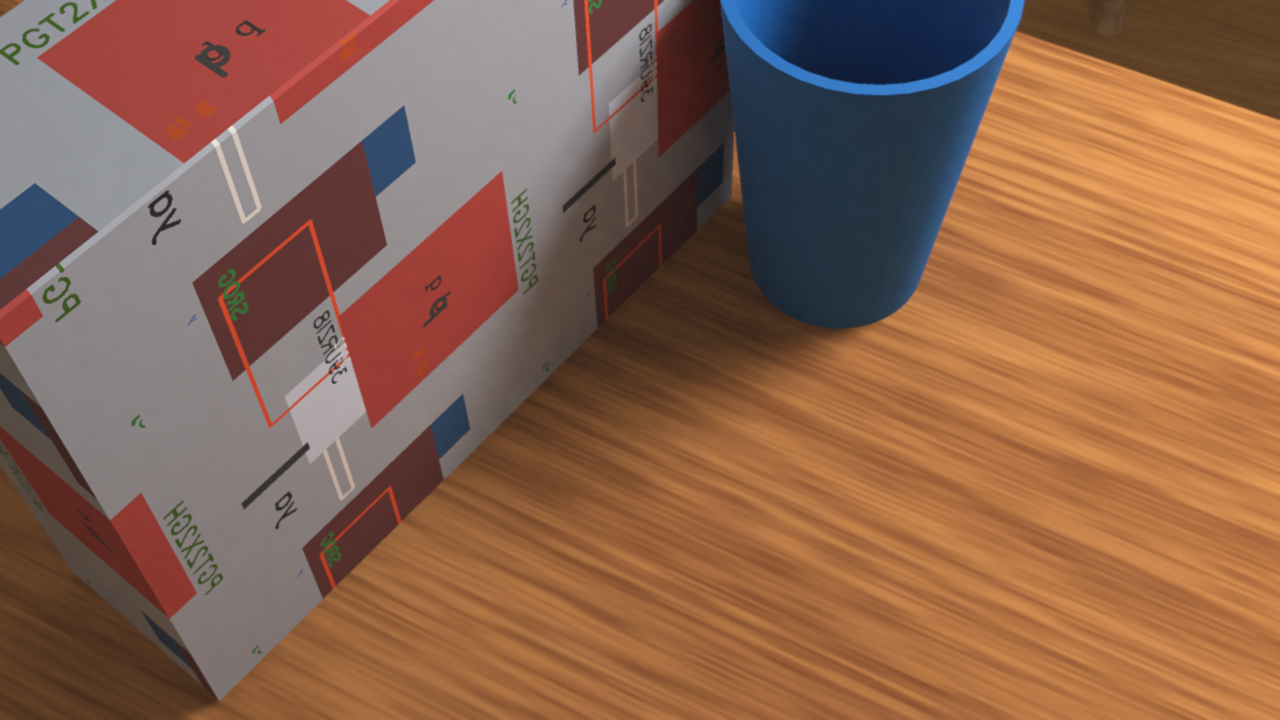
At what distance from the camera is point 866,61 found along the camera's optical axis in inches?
17.26

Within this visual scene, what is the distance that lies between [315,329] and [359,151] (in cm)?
4.2

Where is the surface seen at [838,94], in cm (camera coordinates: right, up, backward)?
(4.3, 5.8, -36.3)

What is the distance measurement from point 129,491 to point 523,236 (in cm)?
11.4

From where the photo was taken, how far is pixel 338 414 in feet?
1.208

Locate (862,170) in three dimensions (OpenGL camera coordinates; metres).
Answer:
(0.052, 0.044, -0.387)

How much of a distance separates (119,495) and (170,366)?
29mm

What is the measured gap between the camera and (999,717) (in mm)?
391

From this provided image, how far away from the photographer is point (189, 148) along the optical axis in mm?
285

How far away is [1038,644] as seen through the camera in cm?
40.1

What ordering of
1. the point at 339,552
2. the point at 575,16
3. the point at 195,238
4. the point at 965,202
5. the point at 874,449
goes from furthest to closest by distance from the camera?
1. the point at 965,202
2. the point at 874,449
3. the point at 339,552
4. the point at 575,16
5. the point at 195,238

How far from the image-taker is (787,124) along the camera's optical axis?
1.250 feet

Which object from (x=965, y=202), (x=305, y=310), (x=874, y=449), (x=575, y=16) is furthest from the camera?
(x=965, y=202)

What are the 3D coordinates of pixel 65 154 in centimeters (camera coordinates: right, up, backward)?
(-9.8, 3.5, -28.4)

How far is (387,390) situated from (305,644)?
0.234 ft

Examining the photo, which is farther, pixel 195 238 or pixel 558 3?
pixel 558 3

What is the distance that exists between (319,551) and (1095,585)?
7.46 inches

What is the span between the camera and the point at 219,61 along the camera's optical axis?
0.971 feet

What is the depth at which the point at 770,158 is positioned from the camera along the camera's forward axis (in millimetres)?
398

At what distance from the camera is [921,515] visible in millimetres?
421

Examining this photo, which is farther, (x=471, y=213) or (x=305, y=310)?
(x=471, y=213)

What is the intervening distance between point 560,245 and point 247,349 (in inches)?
4.12

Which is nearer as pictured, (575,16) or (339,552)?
(575,16)
